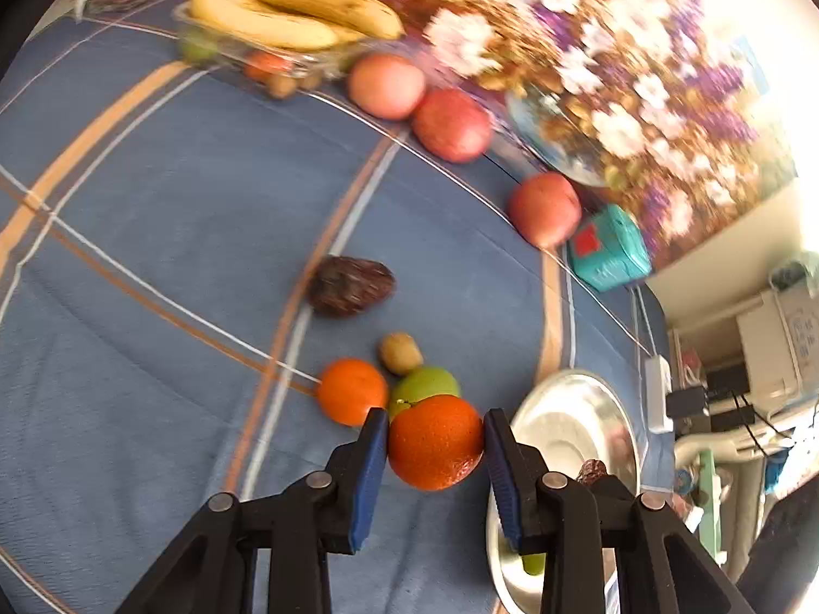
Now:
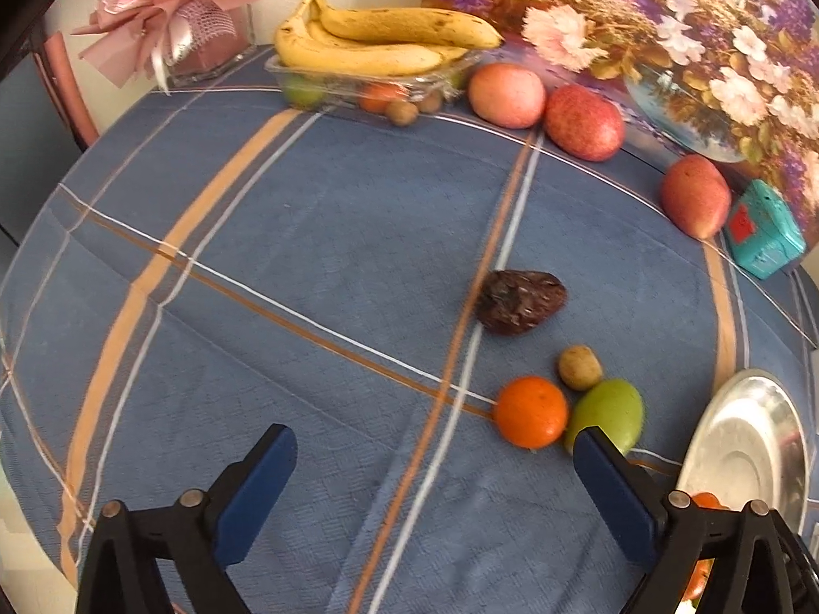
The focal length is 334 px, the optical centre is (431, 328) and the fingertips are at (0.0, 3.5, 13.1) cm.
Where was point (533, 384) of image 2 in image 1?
[355, 366]
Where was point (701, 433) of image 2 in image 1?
[521, 421]
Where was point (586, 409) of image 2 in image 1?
[404, 393]
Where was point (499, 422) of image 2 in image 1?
[322, 400]
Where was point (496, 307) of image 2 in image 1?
[326, 291]
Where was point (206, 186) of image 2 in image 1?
[80, 134]
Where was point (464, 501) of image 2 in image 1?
[293, 474]
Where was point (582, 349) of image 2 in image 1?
[404, 336]
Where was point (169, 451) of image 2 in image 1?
[25, 428]
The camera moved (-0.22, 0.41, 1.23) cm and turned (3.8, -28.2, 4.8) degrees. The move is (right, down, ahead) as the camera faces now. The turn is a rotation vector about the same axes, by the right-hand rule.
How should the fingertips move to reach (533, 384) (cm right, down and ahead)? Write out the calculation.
Same point in image 1: (355, 366)
Lens distortion: small
With the camera's turn undone = (355, 366) rotated by (-3.8, 28.2, -4.8) degrees = (527, 389)
Disparity in x = 527 - 533 = -6 px, too small to triangulate
Depth by eye: about 15.3 cm
Right of the camera: about 4.9 cm
Down from the camera: about 2.7 cm
From the fingertips = (right, down, depth) - fingertips = (4.9, 2.7, 15.3) - (0.0, 3.5, 13.1) = (4.9, -0.8, 2.2) cm
Between the fingers? no
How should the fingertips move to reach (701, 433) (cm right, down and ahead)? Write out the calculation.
Same point in image 1: (521, 421)
Lens distortion: too large to triangulate
Depth by eye: about 14.2 cm
Right of the camera: about 16.0 cm
Down from the camera: about 6.3 cm
From the fingertips = (right, down, depth) - fingertips = (16.0, 6.3, 14.2) - (0.0, 3.5, 13.1) = (16.0, 2.8, 1.1) cm
Between the fingers? no
